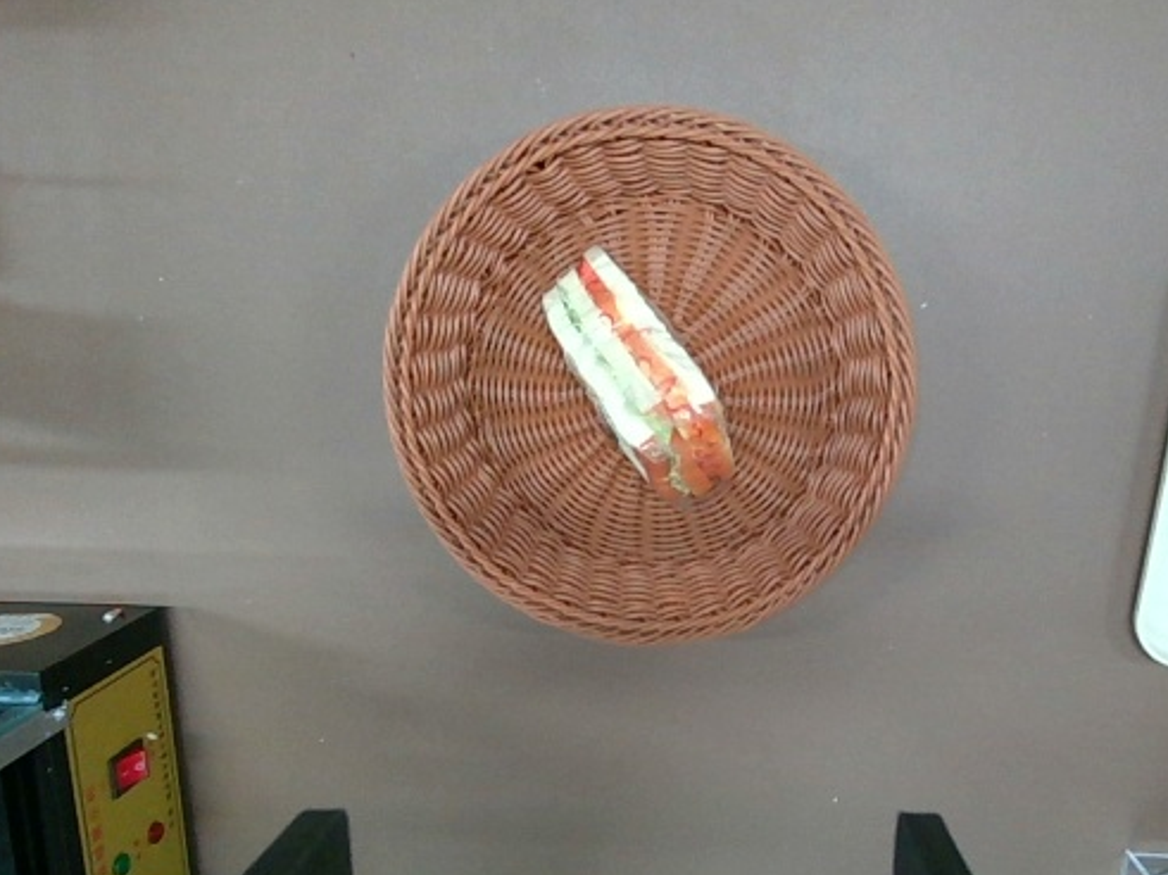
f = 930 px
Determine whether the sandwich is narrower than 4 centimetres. No.
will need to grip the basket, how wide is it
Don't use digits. Twenty-nine centimetres.
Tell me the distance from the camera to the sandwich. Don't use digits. Forty-five centimetres.
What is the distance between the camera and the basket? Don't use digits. Fifty-five centimetres.
